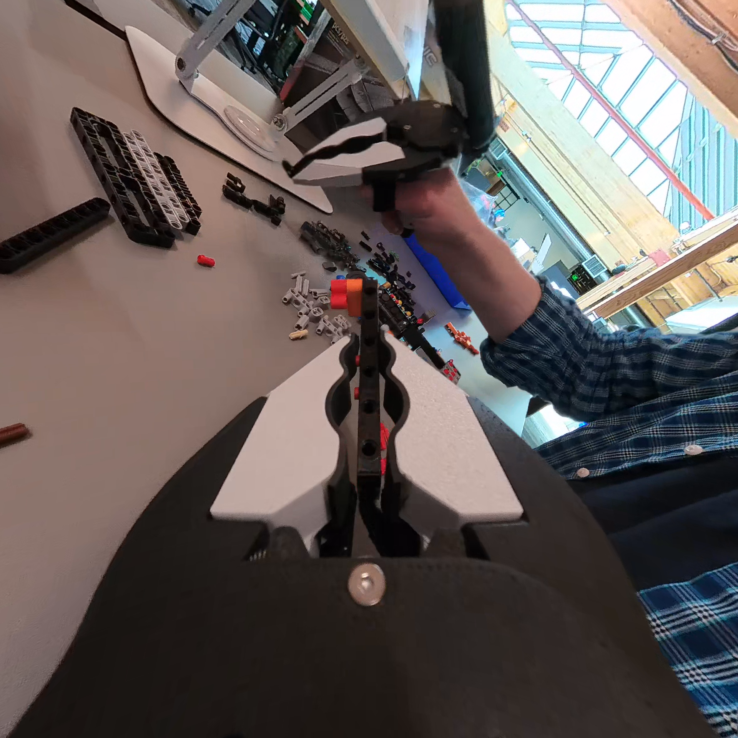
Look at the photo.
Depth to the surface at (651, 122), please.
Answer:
Approximately 451.2 centimetres.
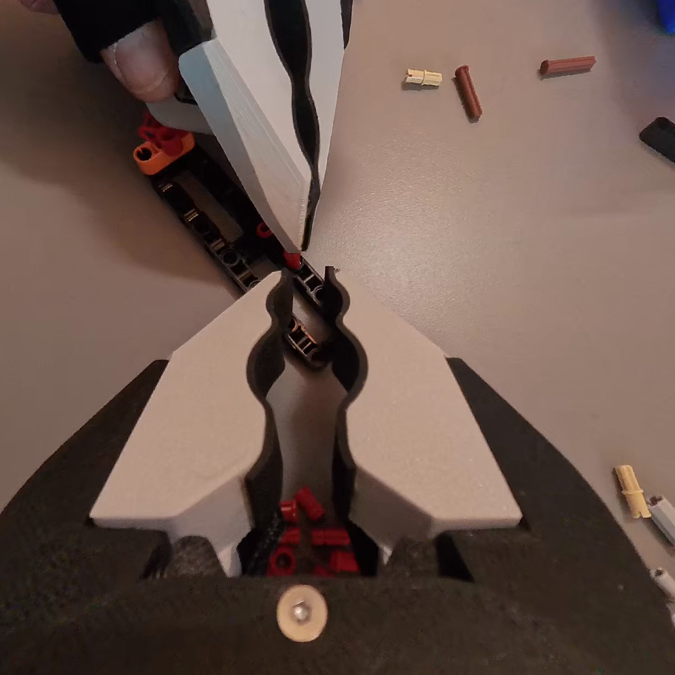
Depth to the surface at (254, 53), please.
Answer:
Approximately 10.4 centimetres.
